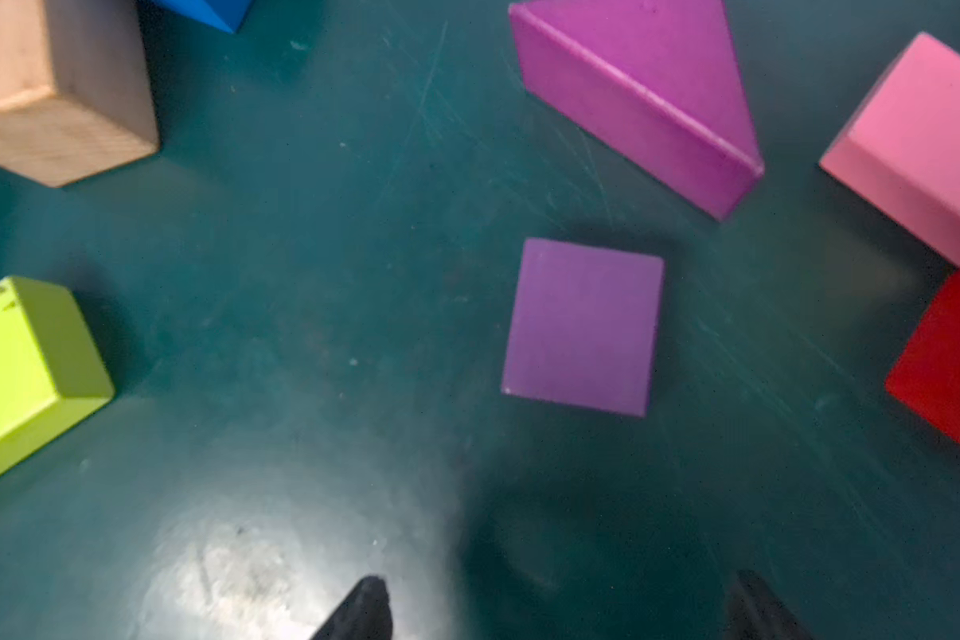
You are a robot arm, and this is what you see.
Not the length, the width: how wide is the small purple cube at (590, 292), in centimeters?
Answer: 2.9 centimeters.
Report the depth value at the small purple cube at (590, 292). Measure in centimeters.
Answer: 11.0 centimeters.
